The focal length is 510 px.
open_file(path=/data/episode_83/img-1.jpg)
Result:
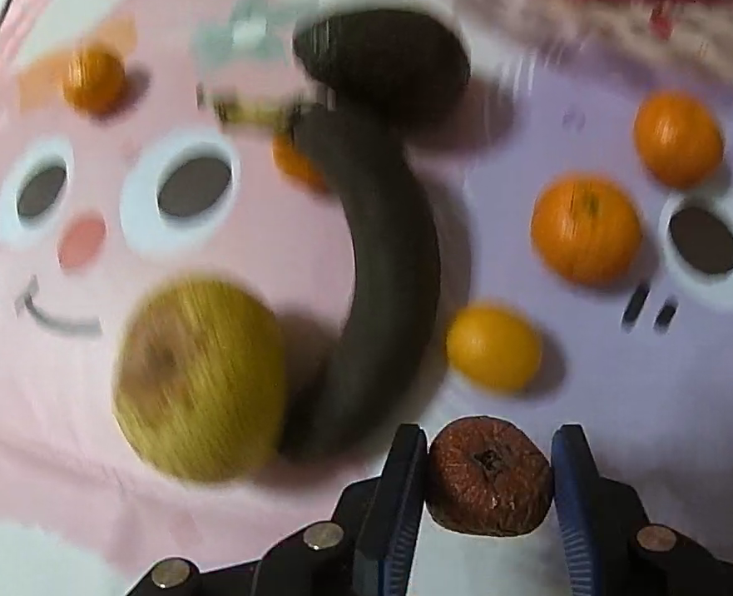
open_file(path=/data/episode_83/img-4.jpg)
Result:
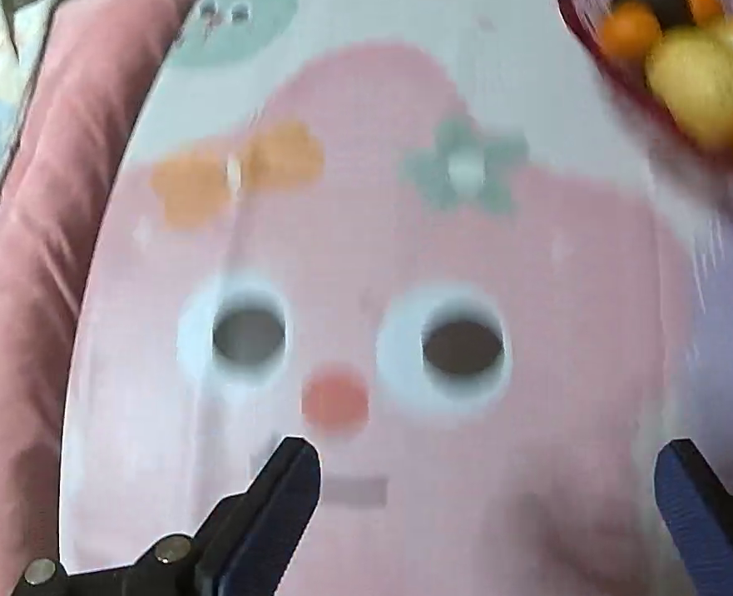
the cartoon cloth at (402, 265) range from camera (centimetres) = 27.0
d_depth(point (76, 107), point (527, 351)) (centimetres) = 25.7
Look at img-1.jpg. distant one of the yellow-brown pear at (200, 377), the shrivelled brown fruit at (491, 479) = yellow-brown pear
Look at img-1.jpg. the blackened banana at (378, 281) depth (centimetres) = 18.1
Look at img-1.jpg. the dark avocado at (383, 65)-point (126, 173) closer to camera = dark avocado at (383, 65)
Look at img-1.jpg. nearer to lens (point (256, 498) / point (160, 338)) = point (160, 338)
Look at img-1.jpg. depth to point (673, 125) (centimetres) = 18.2
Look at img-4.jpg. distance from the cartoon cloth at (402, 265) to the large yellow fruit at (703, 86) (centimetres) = 19.4
